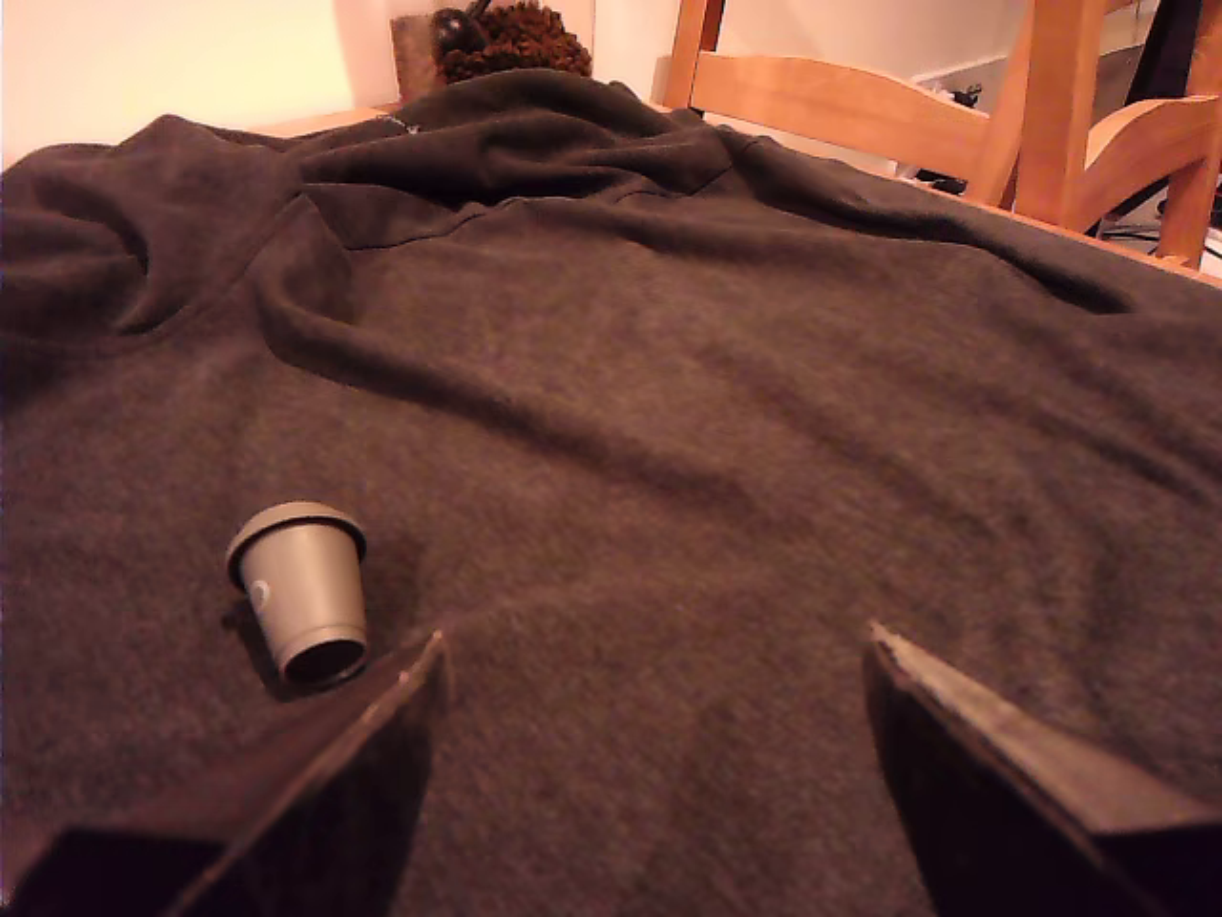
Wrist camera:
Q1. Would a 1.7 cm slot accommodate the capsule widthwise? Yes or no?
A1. No.

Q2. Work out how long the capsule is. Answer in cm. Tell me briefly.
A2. around 5 cm

